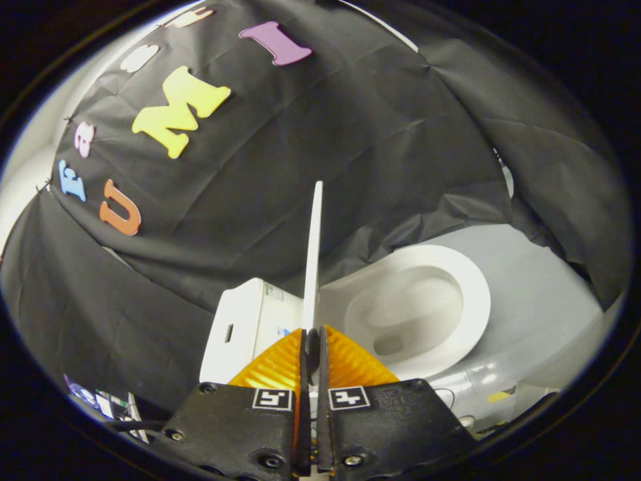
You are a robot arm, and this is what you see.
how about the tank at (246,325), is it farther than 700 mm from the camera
no
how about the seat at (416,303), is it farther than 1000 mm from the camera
no
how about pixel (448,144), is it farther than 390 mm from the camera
yes
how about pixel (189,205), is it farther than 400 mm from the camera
yes
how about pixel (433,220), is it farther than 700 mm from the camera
yes
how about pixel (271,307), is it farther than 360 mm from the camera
yes
